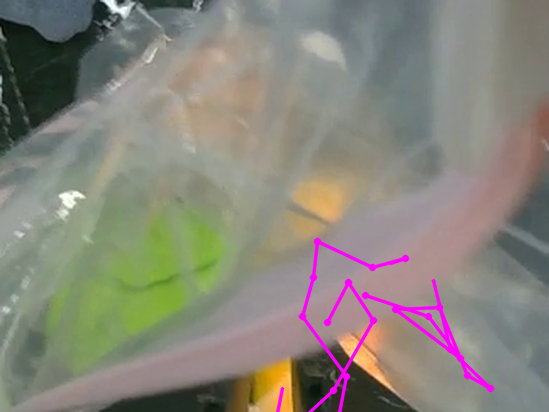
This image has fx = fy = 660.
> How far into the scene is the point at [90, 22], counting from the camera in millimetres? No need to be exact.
254 millimetres
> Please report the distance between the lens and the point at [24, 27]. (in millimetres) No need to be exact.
248 millimetres
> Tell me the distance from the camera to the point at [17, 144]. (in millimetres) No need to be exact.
245 millimetres
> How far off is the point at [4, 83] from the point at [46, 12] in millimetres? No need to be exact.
34 millimetres
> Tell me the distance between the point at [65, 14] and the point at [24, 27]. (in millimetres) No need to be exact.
26 millimetres
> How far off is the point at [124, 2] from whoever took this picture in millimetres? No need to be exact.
258 millimetres
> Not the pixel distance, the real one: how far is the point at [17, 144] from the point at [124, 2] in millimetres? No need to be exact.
68 millimetres
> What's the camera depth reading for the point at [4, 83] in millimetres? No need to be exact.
245 millimetres
